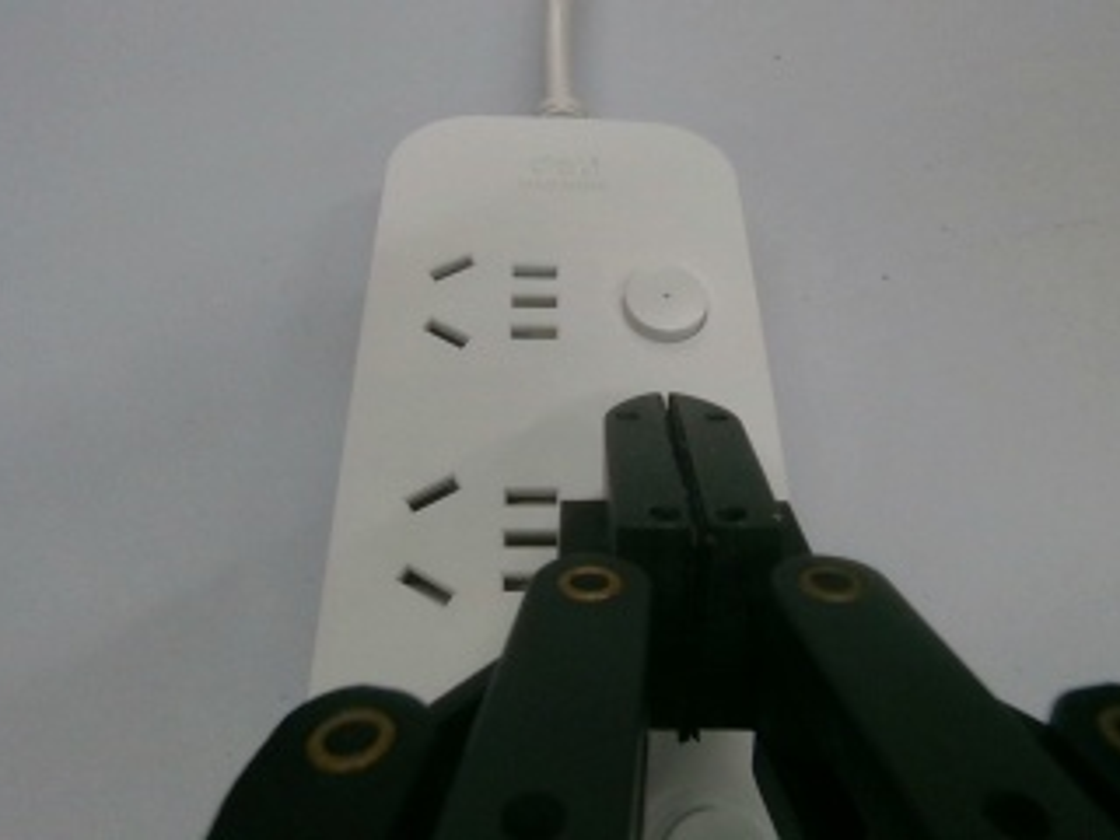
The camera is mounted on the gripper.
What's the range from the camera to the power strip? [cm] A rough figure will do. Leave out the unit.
13
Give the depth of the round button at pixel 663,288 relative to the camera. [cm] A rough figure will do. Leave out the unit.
13
